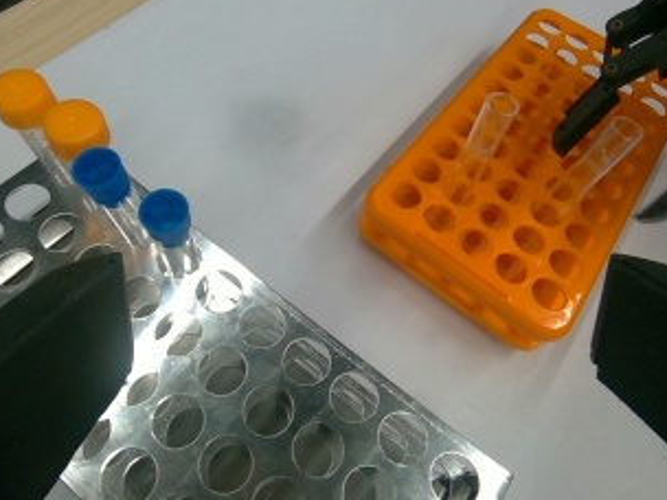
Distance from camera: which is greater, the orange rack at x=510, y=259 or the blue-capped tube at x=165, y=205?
The orange rack is the more distant one.
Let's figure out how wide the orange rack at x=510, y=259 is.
It measures about 12.3 cm.
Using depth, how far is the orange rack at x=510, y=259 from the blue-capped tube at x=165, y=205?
Around 18.3 cm.
